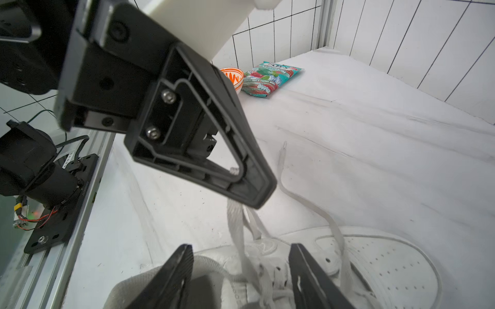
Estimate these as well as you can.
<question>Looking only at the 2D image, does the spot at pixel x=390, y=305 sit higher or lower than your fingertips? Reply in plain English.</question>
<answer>In the 2D image, the spot at pixel x=390, y=305 appears lower than the fingertips.</answer>
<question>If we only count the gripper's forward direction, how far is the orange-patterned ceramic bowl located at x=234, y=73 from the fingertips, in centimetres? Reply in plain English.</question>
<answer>In the gripper's forward direction, the gap from the tips to the orange-patterned ceramic bowl located at x=234, y=73 measures 43.6 centimetres.</answer>
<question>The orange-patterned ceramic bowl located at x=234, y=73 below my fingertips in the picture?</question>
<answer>No.</answer>
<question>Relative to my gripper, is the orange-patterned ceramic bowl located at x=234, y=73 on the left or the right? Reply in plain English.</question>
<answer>To line up with the orange-patterned ceramic bowl located at x=234, y=73, the gripper must shift left.</answer>
